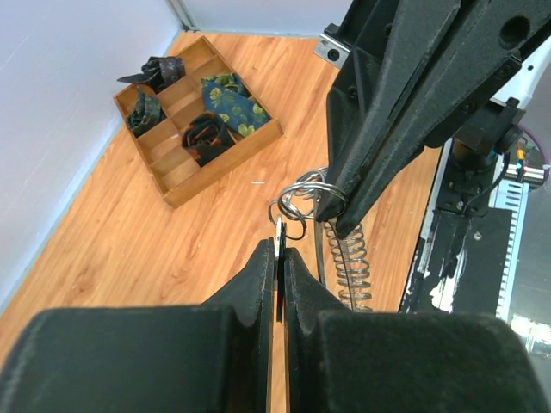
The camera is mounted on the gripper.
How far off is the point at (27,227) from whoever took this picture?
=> 69.7 cm
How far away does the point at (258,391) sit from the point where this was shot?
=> 6.6 cm
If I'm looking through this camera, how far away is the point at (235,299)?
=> 8.5 cm
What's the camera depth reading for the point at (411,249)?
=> 51.1 cm
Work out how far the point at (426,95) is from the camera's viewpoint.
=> 10.4 cm
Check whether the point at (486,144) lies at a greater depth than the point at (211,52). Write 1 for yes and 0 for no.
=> 0
